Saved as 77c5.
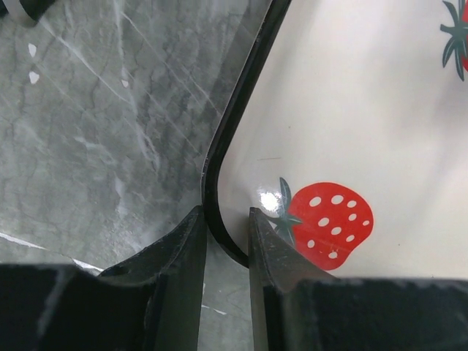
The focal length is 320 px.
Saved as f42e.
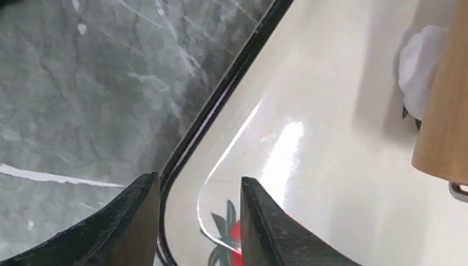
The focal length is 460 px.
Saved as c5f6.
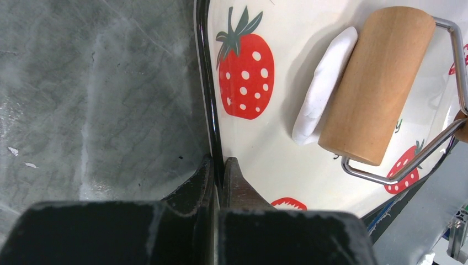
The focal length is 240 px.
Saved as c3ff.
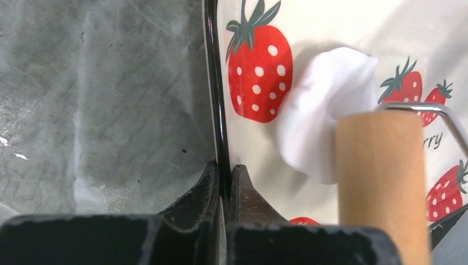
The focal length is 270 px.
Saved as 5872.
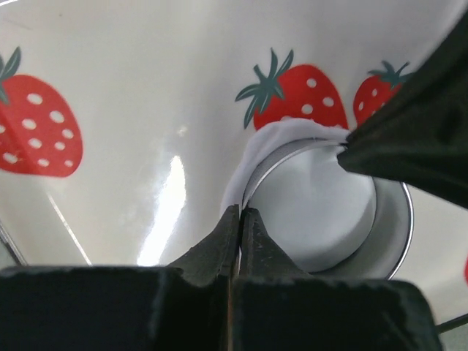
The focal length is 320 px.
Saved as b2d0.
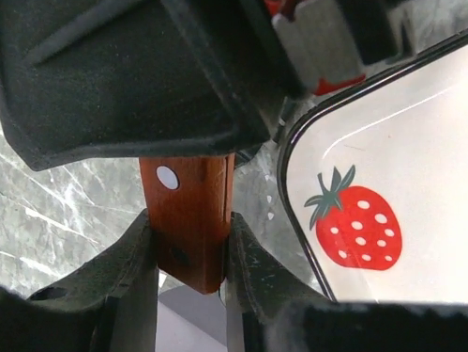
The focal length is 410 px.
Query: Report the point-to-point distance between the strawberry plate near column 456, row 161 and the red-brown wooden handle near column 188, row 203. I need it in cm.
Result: 17.6 cm
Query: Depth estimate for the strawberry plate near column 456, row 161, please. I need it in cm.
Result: 22.2 cm
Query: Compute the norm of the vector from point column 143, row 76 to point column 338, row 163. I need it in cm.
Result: 19.0 cm
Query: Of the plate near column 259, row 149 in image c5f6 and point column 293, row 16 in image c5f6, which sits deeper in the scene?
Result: The plate near column 259, row 149 in image c5f6
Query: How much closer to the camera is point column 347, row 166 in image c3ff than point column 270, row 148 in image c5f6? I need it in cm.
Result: 3.5 cm
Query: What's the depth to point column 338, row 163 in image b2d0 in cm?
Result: 23.9 cm
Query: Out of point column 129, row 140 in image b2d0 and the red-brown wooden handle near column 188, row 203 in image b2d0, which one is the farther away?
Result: The red-brown wooden handle near column 188, row 203 in image b2d0
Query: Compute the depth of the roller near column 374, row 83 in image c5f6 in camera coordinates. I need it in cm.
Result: 14.1 cm
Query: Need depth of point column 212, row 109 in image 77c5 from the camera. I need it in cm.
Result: 14.5 cm
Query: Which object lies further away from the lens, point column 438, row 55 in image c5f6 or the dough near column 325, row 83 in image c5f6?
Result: Point column 438, row 55 in image c5f6
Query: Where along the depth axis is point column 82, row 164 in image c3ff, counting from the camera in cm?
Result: 12.7 cm
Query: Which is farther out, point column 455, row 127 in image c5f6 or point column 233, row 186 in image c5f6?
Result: Point column 455, row 127 in image c5f6
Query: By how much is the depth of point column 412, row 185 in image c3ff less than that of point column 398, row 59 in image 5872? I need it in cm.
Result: 3.8 cm
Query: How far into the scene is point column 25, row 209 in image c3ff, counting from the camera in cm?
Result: 12.4 cm
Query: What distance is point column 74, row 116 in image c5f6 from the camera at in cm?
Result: 10.7 cm
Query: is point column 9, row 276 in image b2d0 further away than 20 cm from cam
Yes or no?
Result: Yes
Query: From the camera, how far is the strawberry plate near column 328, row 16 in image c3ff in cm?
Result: 15.2 cm
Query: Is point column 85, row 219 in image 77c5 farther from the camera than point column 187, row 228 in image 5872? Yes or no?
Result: No
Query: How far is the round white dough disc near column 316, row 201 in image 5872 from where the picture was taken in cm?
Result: 16.6 cm
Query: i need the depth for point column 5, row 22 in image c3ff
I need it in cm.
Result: 9.9 cm
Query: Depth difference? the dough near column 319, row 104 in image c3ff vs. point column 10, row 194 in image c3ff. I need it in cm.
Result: 3.7 cm
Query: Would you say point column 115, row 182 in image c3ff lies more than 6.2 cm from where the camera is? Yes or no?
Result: Yes
